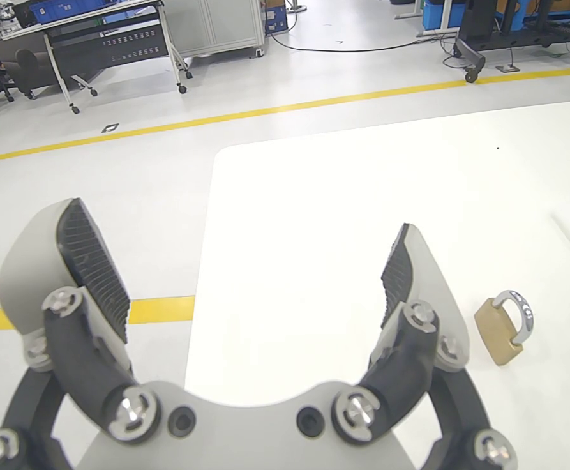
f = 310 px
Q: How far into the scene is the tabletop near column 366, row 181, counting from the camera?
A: about 0.42 m
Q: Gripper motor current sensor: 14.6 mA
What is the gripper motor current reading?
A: 14.6 mA
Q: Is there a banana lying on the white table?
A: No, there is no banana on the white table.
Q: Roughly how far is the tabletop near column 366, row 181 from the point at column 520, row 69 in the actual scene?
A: about 2.51 m
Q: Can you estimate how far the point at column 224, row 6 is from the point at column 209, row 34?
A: about 0.28 m
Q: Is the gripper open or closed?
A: It is open.
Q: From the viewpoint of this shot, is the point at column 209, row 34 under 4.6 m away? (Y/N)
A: Y
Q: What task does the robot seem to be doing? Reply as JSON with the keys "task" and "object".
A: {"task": "reaching to pick up an object from a white table", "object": "padlock"}
